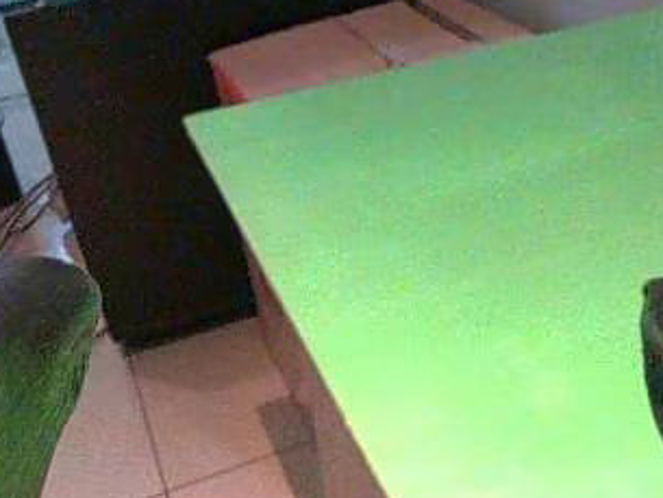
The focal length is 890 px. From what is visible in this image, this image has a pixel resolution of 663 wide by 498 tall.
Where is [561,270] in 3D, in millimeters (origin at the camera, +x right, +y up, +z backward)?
(116, -11, -454)

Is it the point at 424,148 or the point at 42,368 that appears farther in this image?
the point at 424,148

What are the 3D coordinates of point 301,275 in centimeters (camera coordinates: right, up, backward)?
(-1.6, -1.4, -46.3)

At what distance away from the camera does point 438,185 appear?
0.526 meters

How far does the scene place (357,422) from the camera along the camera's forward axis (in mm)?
377

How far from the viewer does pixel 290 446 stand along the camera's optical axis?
1.036m

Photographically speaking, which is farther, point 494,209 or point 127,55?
point 127,55

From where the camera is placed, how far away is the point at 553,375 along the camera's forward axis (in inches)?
15.53

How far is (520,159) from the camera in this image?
0.546m

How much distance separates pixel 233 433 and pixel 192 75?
1.388 ft

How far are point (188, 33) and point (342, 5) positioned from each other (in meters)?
0.182

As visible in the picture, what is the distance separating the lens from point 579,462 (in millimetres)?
354

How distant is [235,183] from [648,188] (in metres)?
0.240

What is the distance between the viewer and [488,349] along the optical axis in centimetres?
41.0

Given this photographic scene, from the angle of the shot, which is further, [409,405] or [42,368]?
[409,405]

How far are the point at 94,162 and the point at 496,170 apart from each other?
1.968ft

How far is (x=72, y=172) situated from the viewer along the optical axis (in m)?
1.003

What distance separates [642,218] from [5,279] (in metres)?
0.445

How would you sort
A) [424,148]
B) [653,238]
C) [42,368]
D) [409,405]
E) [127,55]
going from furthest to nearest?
[127,55]
[424,148]
[653,238]
[409,405]
[42,368]

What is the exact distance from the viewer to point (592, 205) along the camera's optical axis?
500 millimetres

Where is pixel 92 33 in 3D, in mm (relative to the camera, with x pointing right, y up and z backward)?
(-253, 227, -925)

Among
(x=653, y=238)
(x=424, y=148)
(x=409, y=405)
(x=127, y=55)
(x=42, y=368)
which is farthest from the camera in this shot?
(x=127, y=55)

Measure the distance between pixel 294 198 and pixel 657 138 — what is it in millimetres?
228
